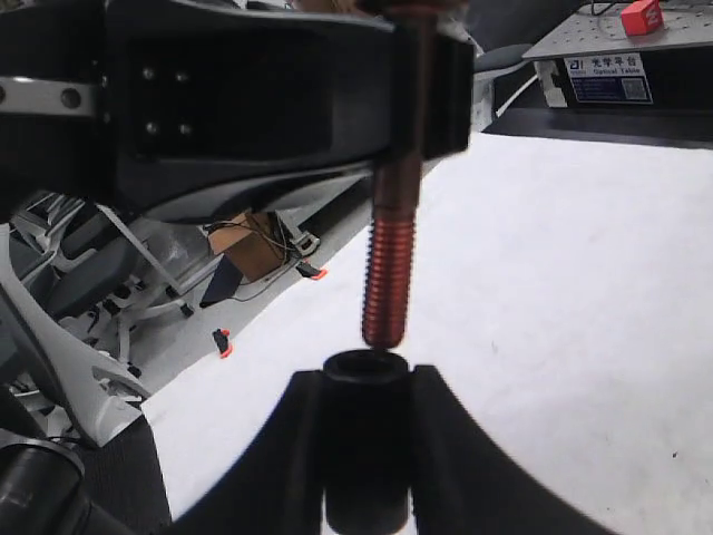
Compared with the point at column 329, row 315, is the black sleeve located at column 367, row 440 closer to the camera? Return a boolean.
true
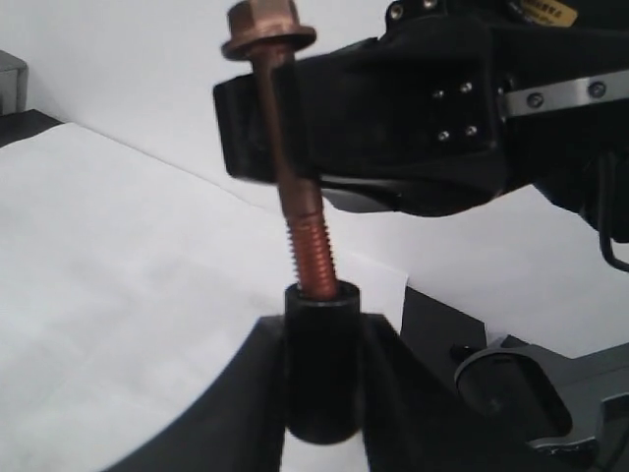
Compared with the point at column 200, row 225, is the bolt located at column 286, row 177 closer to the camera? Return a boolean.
true
